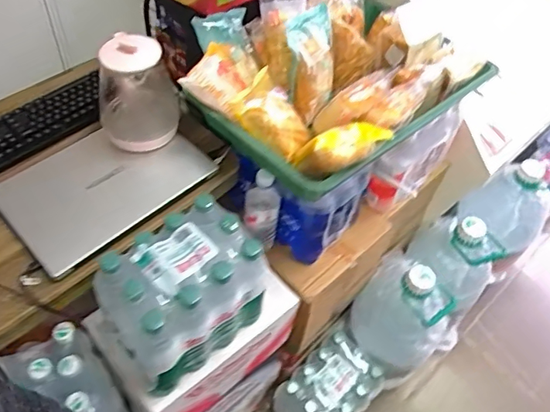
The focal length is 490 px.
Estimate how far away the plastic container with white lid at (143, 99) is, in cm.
93.9
